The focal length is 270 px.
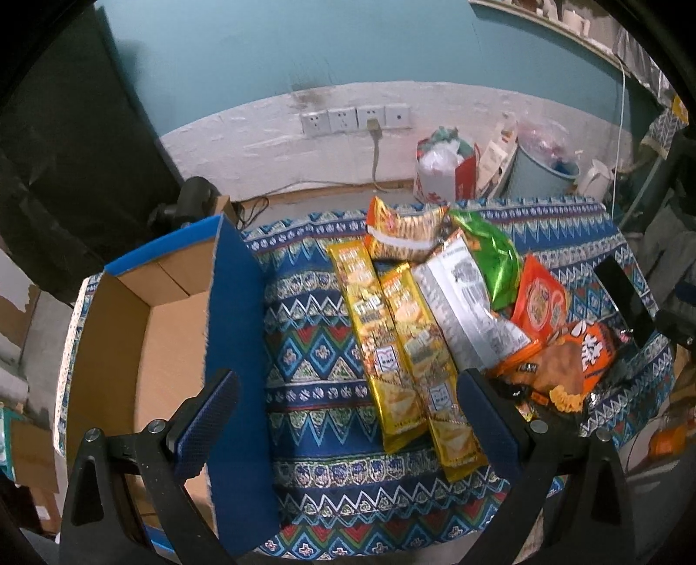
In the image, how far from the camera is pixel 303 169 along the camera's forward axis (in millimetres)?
864

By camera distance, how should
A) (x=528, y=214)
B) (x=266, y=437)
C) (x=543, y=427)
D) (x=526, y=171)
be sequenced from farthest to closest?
(x=526, y=171)
(x=528, y=214)
(x=266, y=437)
(x=543, y=427)

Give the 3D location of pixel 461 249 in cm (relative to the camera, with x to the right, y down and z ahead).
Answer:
(11.9, -4.5, 25.4)

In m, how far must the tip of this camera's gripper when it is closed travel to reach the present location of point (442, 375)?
0.13

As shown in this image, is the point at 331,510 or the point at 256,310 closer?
the point at 331,510

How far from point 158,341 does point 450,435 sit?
15.19 inches

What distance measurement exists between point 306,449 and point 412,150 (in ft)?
2.94

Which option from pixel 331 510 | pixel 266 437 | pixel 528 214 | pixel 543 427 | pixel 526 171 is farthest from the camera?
pixel 526 171

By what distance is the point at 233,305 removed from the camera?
0.23 meters

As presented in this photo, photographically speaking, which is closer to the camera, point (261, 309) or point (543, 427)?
point (543, 427)

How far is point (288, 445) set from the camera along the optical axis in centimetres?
22.3

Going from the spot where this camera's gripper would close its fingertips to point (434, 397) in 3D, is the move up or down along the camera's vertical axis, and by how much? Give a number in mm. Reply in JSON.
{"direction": "down", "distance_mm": 59}

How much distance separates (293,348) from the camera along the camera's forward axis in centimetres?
27.2

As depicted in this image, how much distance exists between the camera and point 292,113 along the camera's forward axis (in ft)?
2.20

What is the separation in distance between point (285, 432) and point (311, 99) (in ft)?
2.68

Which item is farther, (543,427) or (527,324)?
(527,324)

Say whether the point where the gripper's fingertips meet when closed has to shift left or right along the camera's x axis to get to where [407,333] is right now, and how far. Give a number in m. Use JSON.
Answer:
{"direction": "right", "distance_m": 0.060}

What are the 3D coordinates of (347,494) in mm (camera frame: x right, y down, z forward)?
(2, 183, 193)

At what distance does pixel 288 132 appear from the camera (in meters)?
0.73

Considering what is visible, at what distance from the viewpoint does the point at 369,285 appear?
10.81 inches

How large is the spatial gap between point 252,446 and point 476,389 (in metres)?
0.19

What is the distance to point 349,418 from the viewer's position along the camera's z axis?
23.3cm

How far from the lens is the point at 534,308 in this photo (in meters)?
0.24

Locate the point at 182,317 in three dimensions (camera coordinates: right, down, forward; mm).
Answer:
(-233, 36, 329)

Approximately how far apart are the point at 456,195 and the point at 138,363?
82.4 centimetres

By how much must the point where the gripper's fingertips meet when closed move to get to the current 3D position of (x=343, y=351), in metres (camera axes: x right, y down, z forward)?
(-0.002, 0.025, 0.139)

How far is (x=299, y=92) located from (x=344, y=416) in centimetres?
81.0
